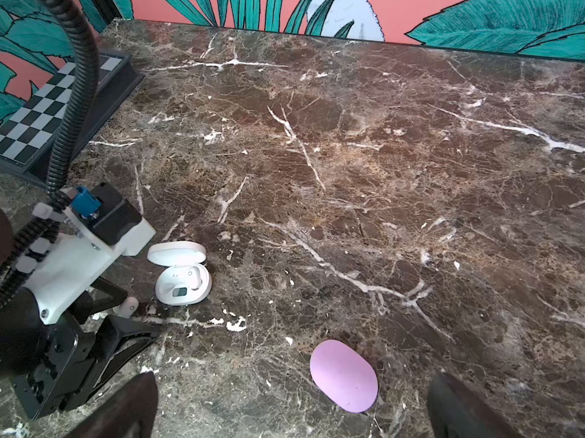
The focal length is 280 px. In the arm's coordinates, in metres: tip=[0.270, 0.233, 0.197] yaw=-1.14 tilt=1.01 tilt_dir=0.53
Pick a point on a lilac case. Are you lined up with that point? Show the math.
Lilac case: at (342, 374)
Going straight down, the gripper lands at: (320, 400)
Offset right in the picture ≈ 0.020 m
Offset up in the picture ≈ 0.017 m
Picture right, in the arm's axes = (cos(yaw), sin(yaw)) = (cos(-1.14), sin(-1.14)) = (0.418, -0.909)
Picture up, in the arm's axes = (-sin(yaw), cos(yaw)) = (0.909, 0.418)
Move = offset right * picture right + offset up * picture up = 0.020 * (0.418, -0.909) + 0.017 * (0.909, 0.418) = (0.024, -0.011) m
Target = tip + move = (0.270, 0.233) + (0.024, -0.011) = (0.294, 0.222) m
Length of the move = sqrt(0.024^2 + (-0.011)^2) = 0.026 m
Lined up (within 0.02 m)? 0.026 >= 0.02, so no
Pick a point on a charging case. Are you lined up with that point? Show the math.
Charging case: at (182, 255)
Going straight down, the gripper lands at: (320, 400)
Offset right in the picture ≈ -0.135 m
Offset up in the picture ≈ 0.126 m
Picture right, in the arm's axes = (cos(yaw), sin(yaw)) = (cos(-1.14), sin(-1.14)) = (0.418, -0.909)
Picture up, in the arm's axes = (-sin(yaw), cos(yaw)) = (0.909, 0.418)
Move = offset right * picture right + offset up * picture up = -0.135 * (0.418, -0.909) + 0.126 * (0.909, 0.418) = (0.058, 0.175) m
Target = tip + move = (0.270, 0.233) + (0.058, 0.175) = (0.328, 0.408) m
Length of the move = sqrt(0.058^2 + 0.175^2) = 0.184 m
Lined up (within 0.02 m)? 0.184 >= 0.02, so no
